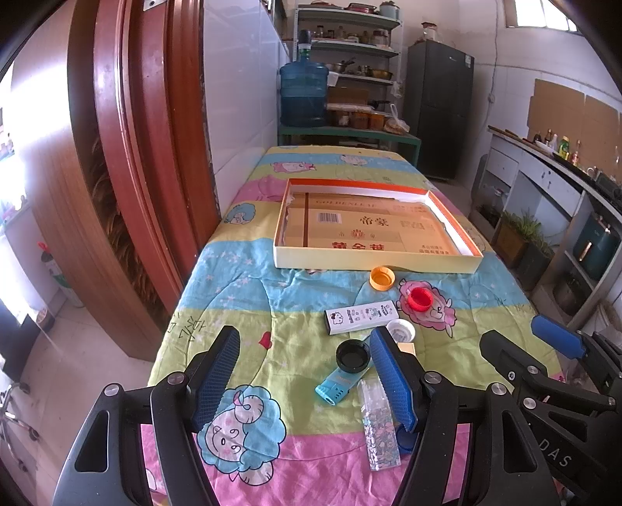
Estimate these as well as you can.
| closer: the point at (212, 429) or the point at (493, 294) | the point at (212, 429) |
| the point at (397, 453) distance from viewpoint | 5 inches |
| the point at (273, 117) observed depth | 37 inches |
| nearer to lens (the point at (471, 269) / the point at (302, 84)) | the point at (471, 269) |
